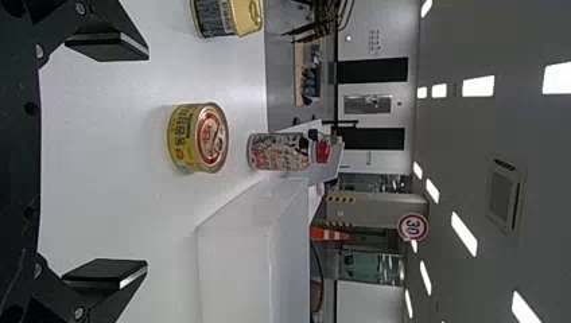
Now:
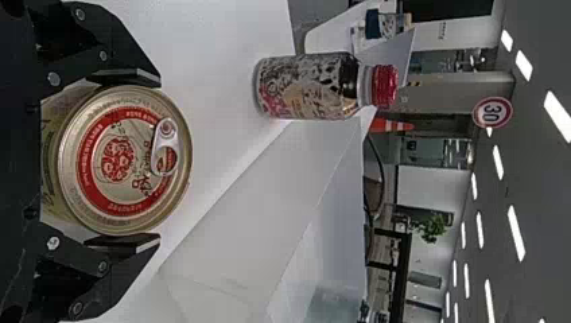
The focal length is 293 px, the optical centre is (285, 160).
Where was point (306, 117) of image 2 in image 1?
[277, 168]
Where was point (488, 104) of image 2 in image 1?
[408, 219]
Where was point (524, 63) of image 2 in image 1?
[432, 189]
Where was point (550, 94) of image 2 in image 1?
[454, 214]
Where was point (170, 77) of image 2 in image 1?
hidden
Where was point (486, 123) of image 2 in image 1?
[410, 236]
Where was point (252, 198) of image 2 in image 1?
[247, 204]
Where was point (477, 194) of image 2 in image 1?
[412, 313]
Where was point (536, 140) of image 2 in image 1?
[452, 255]
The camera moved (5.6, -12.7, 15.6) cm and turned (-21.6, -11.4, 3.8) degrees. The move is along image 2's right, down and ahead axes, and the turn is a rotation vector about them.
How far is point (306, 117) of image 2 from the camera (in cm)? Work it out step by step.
Match in image 1: (277, 168)
Lens distortion: small
Corrected for the turn = (277, 168) rotated by (21.6, 11.4, -3.8) degrees = (335, 51)
Shift in y = 51 - 117 = -66 px
Pixels from centre = 51 - 160 = -109 px
Depth = (focal length × move down - pixels from centre × move ahead) / shift = (293 × (-12.7) - (-109) × 15.6) / (-66) = (-3721.1 - (-1700.4)) / (-66) = -2020.7 / (-66) = 30.6 cm
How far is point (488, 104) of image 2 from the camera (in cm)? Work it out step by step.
Match in image 1: (408, 219)
Lens distortion: small
Corrected for the turn = (408, 219) rotated by (21.6, 11.4, -3.8) degrees = (485, 96)
Shift in y = 96 - 104 = -8 px, too small to triangulate
Estimated depth ≈ 396.9 cm
